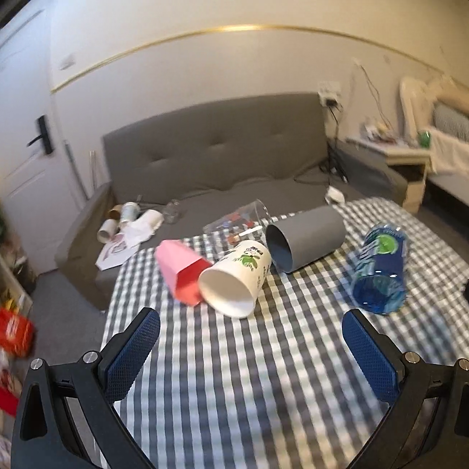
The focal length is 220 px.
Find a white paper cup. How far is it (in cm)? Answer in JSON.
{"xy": [229, 285], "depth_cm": 24.2}
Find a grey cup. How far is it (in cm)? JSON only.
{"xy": [297, 240], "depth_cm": 26.8}
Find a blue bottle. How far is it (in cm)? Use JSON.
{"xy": [380, 290], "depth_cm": 20.9}
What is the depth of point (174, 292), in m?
0.255
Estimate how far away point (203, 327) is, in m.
0.251
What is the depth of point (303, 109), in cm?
96.3
